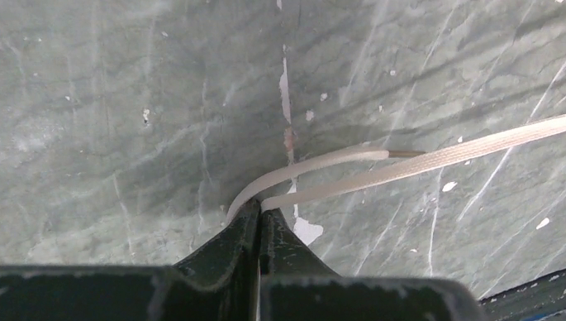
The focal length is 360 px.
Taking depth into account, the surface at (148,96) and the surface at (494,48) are 5.4 inches apart.
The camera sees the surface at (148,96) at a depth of 4.5 inches.
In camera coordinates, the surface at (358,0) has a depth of 4.6 inches.
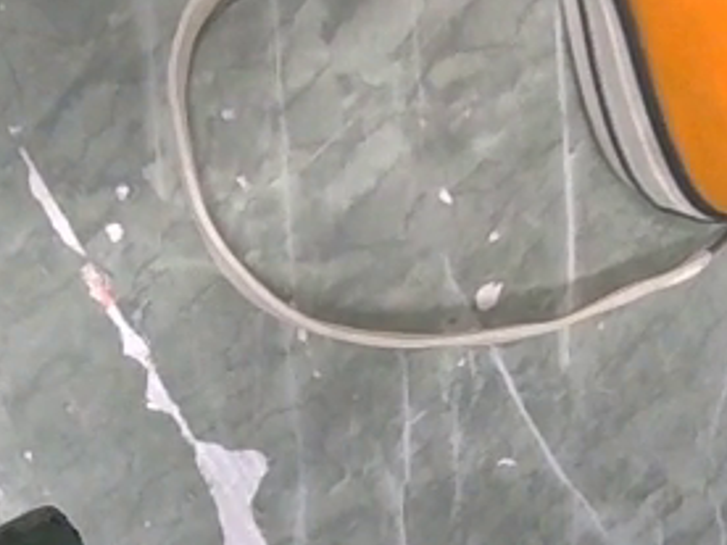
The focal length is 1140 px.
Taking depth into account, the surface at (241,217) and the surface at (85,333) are 1.7 inches apart.
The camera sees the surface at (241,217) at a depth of 10.5 inches.
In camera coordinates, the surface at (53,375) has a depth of 9.9 inches.
